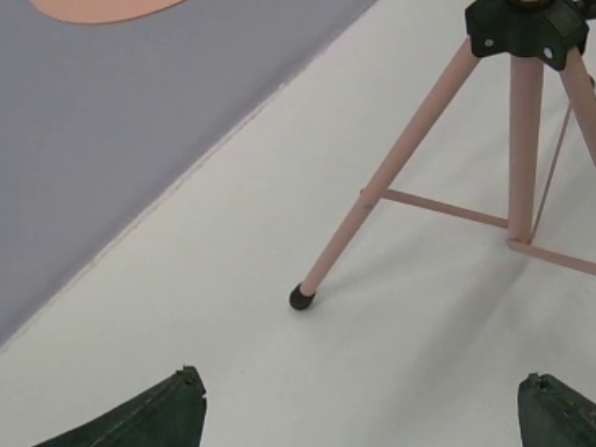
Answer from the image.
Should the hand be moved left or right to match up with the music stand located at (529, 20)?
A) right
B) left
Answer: A)
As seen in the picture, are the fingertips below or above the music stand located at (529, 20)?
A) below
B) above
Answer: A)
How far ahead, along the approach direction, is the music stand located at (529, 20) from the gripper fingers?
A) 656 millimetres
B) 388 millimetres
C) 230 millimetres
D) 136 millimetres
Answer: C)
